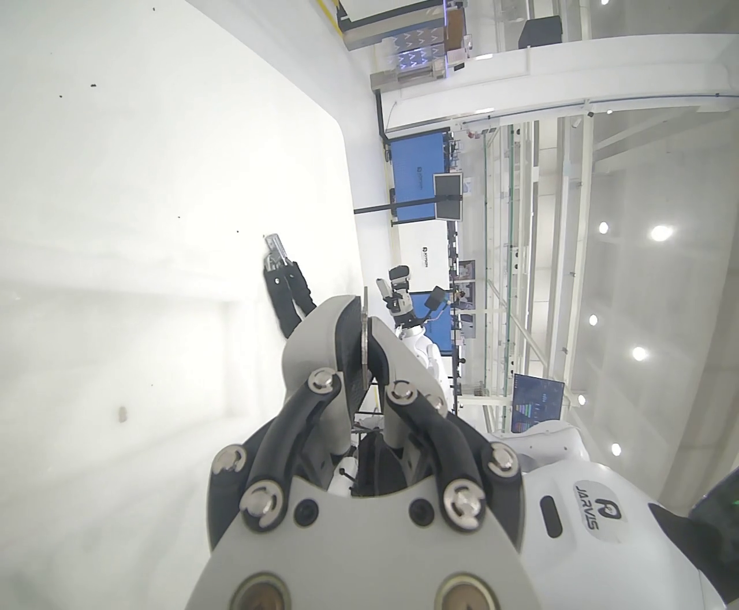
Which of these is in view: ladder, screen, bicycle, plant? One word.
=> Screen
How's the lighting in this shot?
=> It's bright, with ceiling lights on and the white surface looking a bit washed out.
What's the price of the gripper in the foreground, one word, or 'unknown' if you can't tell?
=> Unknown
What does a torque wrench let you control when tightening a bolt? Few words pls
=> How much torque is applied
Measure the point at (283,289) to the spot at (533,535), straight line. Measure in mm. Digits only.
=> 513
